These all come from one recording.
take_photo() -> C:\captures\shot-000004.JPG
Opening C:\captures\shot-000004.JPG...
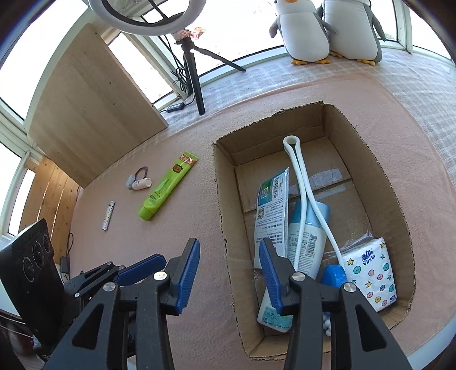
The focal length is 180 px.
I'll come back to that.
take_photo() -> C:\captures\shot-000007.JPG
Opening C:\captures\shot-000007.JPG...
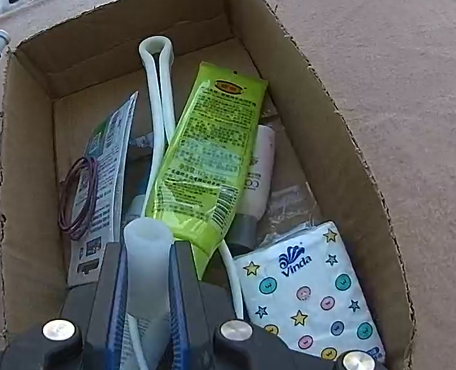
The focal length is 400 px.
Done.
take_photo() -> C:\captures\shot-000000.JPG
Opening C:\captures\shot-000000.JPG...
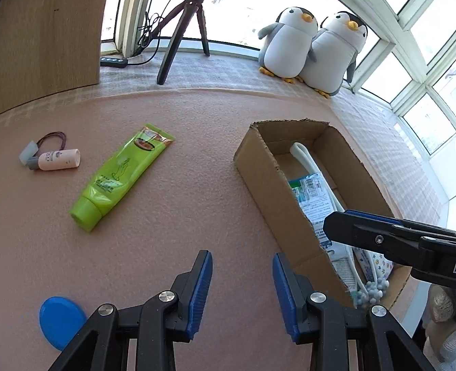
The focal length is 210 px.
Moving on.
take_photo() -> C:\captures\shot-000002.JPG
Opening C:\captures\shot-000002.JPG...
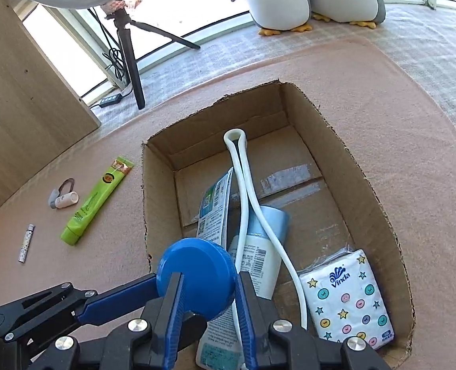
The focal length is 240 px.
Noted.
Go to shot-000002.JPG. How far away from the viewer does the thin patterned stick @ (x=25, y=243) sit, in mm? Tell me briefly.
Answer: It's roughly 355 millimeters from the lens.
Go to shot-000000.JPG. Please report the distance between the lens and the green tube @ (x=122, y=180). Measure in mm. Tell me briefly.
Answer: Around 193 millimeters.
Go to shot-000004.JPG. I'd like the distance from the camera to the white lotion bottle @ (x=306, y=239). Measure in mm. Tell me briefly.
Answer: I'd estimate 159 millimeters.
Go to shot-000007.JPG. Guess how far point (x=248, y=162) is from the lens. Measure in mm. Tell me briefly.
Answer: Roughly 205 millimeters.
